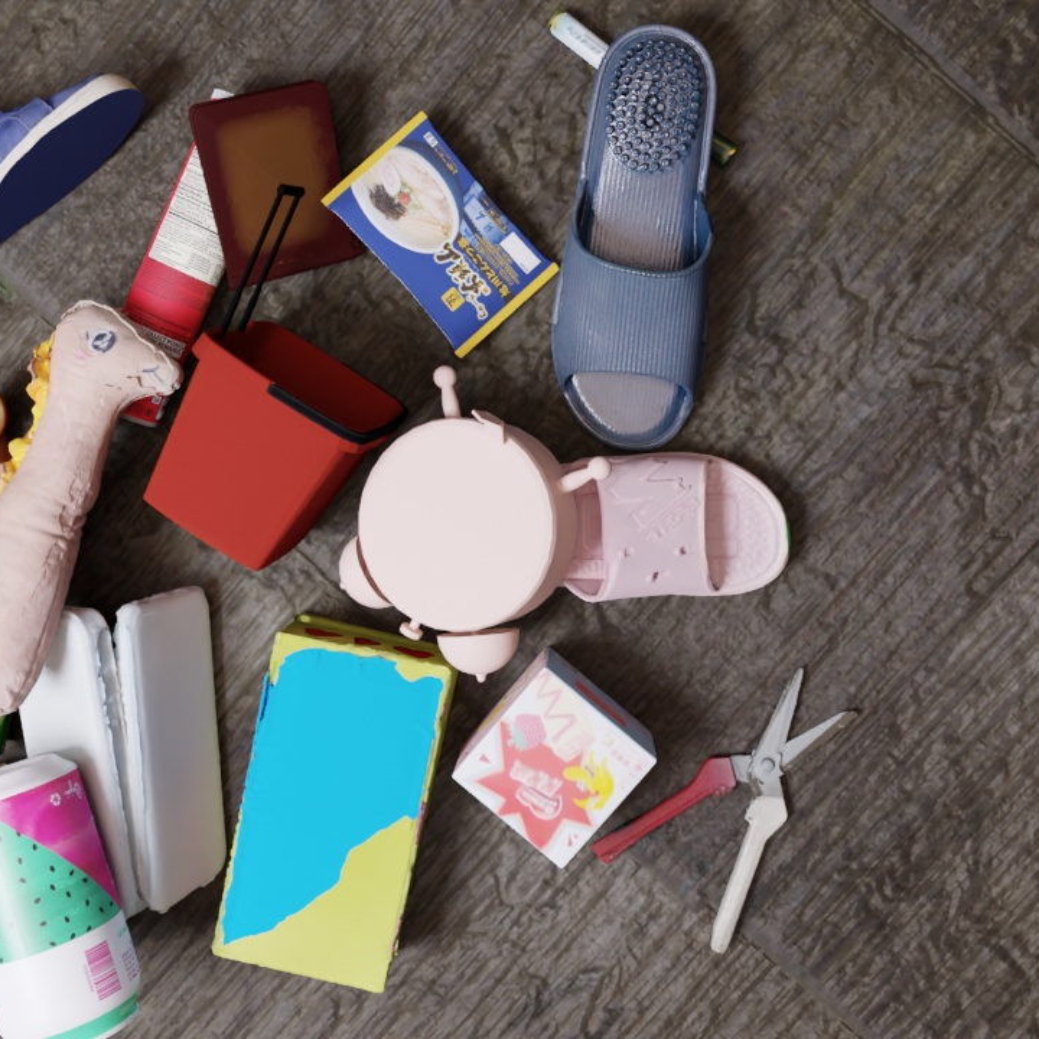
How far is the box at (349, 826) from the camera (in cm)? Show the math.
Opposite edges: (371, 630), (294, 975)
True size parallel to the image plane ~ 23.3 cm
Size in pixels = sqrt((371 - 294)**2 + (975 - 630)**2) = 353 px
Focal length ~ 1320 px
Depth = focal length * true size / size in pixels = 1320 * 23.3 / 353 = 87.1 cm
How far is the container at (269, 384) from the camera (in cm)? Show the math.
Opposite edges: (306, 199), (145, 501)
True size parallel to the image plane ~ 21.1 cm
Size in pixels = sqrt((306 - 145)**2 + (501 - 199)**2) = 342 px
Depth = focal length * true size / size in pixels = 1320 * 21.1 / 342 = 81.4 cm
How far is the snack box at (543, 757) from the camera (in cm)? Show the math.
Opposite edges: (608, 695), (502, 821)
True size parallel to the image plane ~ 10.6 cm
Size in pixels = sqrt((608 - 502)**2 + (821 - 695)**2) = 165 px
Depth = focal length * true size / size in pixels = 1320 * 10.6 / 165 = 84.8 cm
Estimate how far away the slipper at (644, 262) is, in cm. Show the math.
Opposite edges: (668, 26), (611, 445)
True size parallel to the image plane ~ 26.1 cm
Size in pixels = sqrt((668 - 611)**2 + (445 - 26)**2) = 423 px
Depth = focal length * true size / size in pixels = 1320 * 26.1 / 423 = 81.4 cm
